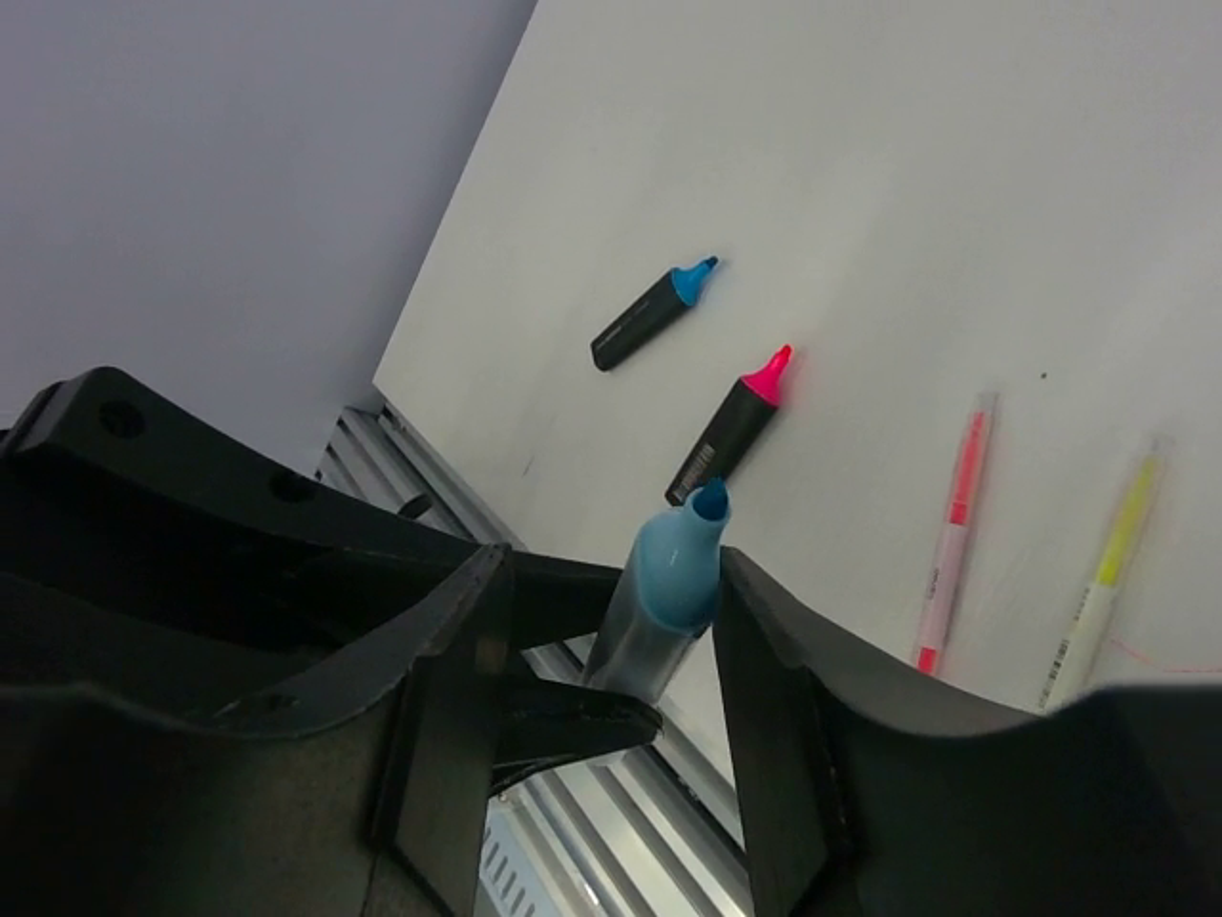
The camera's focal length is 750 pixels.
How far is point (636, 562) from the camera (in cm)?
12.8
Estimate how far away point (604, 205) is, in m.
0.507
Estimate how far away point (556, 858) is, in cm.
40.2
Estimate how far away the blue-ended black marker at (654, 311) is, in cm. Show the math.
Real size: about 9.7 cm
Endpoints: (595, 364), (715, 258)
Apparent size = sqrt((715 - 595)^2 + (364 - 258)^2) = 160 px
Distance = focal length * real size / apparent size = 750 * 9.7 / 160 = 45.5 cm
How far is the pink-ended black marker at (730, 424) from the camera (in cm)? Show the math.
Real size: about 2.4 cm
Endpoints: (714, 414), (754, 440)
Apparent size = sqrt((754 - 714)^2 + (440 - 414)^2) = 48 px
Distance = focal length * real size / apparent size = 750 * 2.4 / 48 = 37.5 cm
